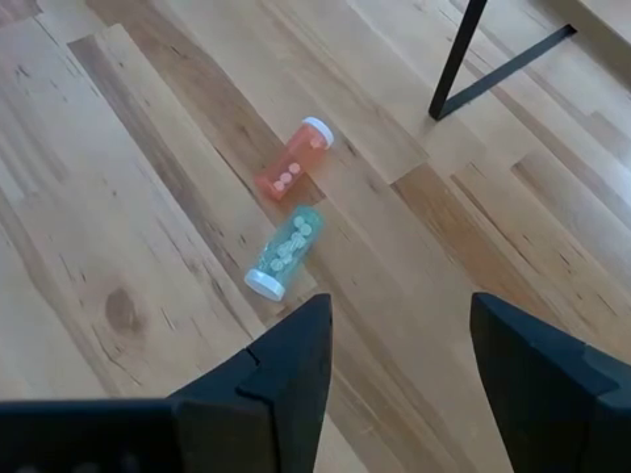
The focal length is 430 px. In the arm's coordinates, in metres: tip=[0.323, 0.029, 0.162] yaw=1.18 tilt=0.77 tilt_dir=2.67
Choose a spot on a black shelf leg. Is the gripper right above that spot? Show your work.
Black shelf leg: pixel (458, 59)
Where the gripper would land: (364, 375)
Offset right in the picture ≈ 0.060 m
Offset up in the picture ≈ 0.204 m
Picture right, in the arm's axes = (cos(yaw), sin(yaw)) = (cos(1.18), sin(1.18)) = (0.381, 0.925)
Picture up, in the arm's axes = (-sin(yaw), cos(yaw)) = (-0.925, 0.381)
Move = offset right * picture right + offset up * picture up = 0.060 * (0.381, 0.925) + 0.204 * (-0.925, 0.381) = (-0.166, 0.133) m
Target = tip + move = (0.323, 0.029) + (-0.166, 0.133) = (0.157, 0.162) m
Length of the move = sqrt((-0.166)^2 + 0.133^2) = 0.213 m
Lined up (within 0.02 m)? 0.213 >= 0.02, so no
